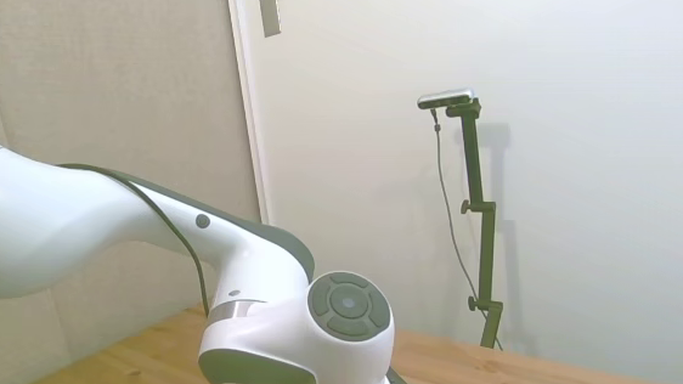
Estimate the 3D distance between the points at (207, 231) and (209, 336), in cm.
10.1
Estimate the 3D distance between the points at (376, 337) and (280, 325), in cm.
8.0
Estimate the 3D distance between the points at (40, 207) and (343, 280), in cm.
24.1
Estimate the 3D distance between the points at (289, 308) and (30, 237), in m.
0.203
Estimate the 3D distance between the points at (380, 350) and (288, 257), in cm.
13.7
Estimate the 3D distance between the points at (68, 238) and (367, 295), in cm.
23.9
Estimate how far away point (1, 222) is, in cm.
32.2
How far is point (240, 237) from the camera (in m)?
0.477
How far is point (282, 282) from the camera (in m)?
0.456
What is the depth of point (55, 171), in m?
0.370
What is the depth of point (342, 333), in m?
0.377
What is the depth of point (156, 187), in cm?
44.4
